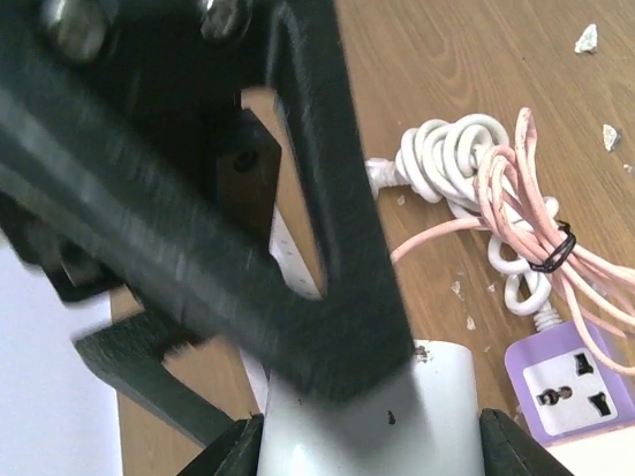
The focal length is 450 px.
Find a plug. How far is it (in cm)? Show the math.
Pixel: (376, 425)
Edge pixels: (261, 447), (481, 447)
Size in pixels = 481 - 261 = 220 px
Real size ≈ 4.1 cm
Distance = focal length · real size / size in pixels = 450 · 4.1 / 220 = 8.4 cm
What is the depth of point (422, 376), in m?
0.086
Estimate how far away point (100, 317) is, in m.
0.593
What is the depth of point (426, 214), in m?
0.314
